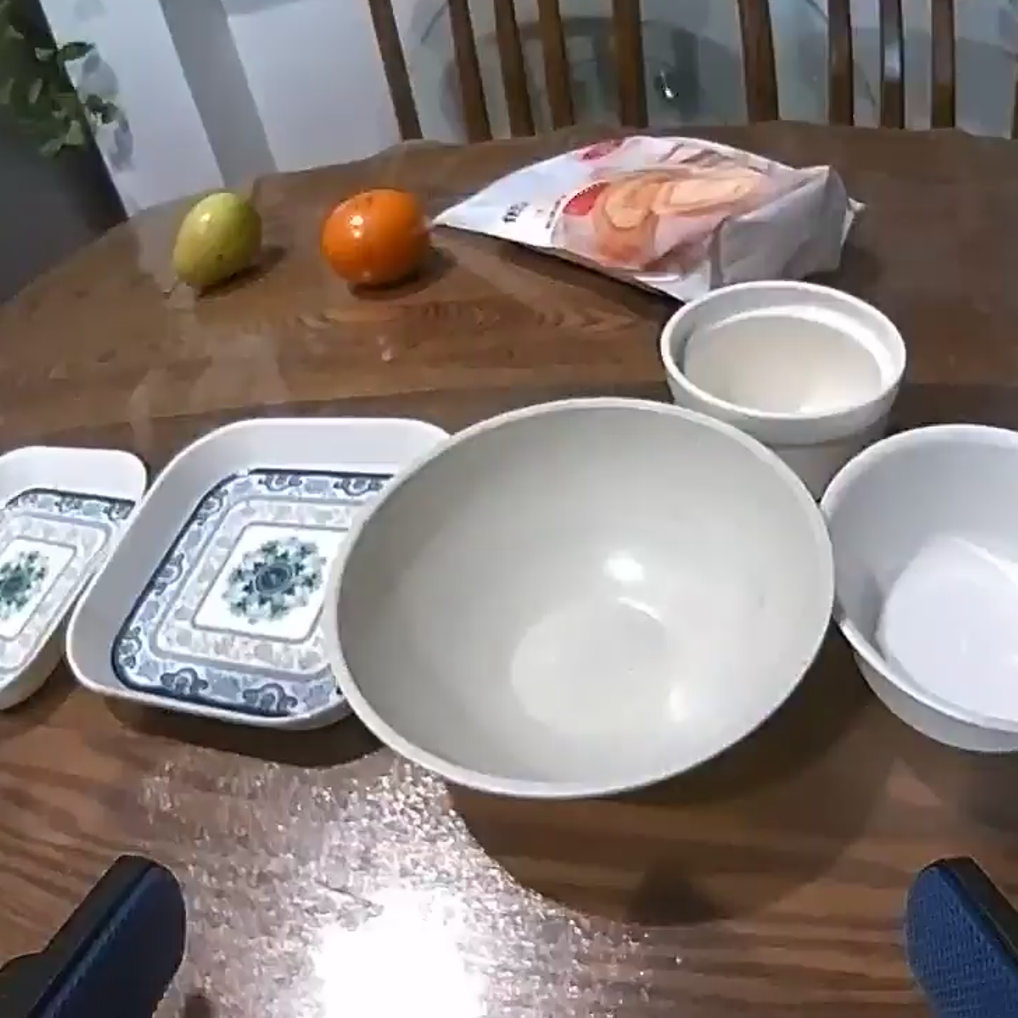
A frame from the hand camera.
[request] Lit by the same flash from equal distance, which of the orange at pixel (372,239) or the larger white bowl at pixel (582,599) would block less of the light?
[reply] the orange
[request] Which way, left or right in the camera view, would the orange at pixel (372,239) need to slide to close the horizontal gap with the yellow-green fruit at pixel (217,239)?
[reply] left
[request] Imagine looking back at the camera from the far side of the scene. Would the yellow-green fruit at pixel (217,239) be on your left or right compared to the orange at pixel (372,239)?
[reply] right
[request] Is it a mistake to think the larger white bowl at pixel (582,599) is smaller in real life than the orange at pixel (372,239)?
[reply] yes
